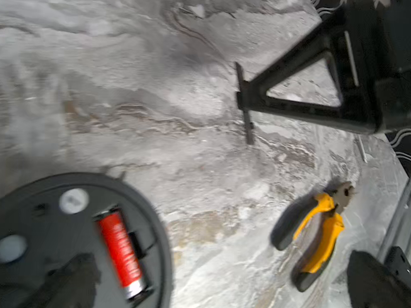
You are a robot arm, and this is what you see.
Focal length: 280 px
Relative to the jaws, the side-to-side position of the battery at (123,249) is 0.061 metres left.
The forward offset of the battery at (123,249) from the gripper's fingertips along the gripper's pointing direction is 0.054 metres.
